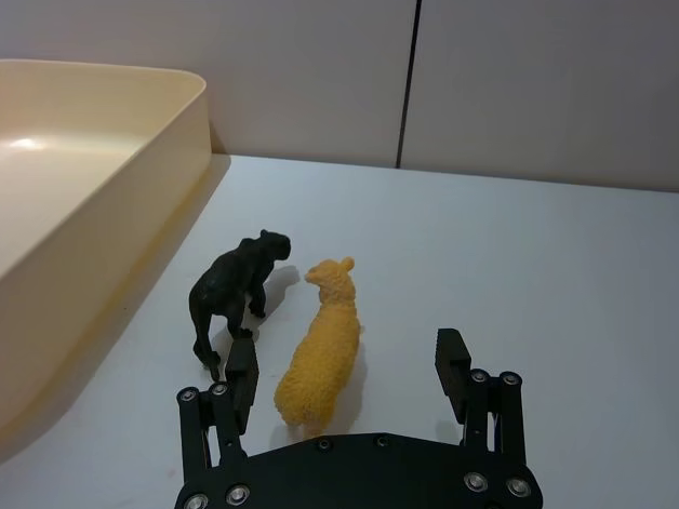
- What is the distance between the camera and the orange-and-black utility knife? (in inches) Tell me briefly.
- I can't spot any orange-and-black utility knife.
